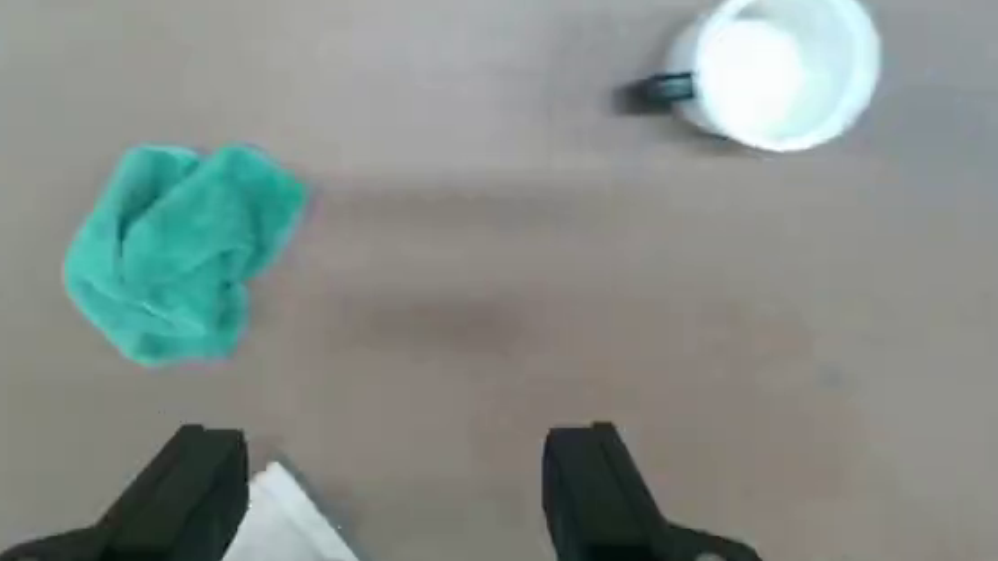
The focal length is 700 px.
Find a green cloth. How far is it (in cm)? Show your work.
Pixel: (184, 225)
Endpoints: (124, 352), (228, 147)
Span in the image = √((228 − 124)² + (352 − 147)²) = 230 px
Real span ≈ 16.0 cm
Distance from the camera = focal length × real span ÷ span in the image = 700 × 16.0 ÷ 230 = 48.7 cm
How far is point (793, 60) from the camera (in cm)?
44.4
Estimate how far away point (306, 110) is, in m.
0.482
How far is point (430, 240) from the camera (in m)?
0.495
